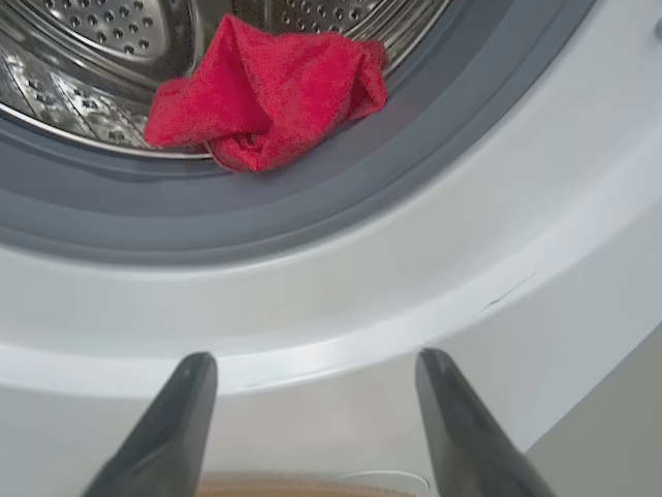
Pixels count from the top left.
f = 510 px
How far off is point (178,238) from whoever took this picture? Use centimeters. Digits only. 22.8
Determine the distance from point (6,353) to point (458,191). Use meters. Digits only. 0.235
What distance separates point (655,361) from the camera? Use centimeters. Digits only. 74.0
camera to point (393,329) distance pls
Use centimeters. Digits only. 27.1
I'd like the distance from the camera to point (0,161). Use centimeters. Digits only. 21.6
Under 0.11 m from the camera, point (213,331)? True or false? false
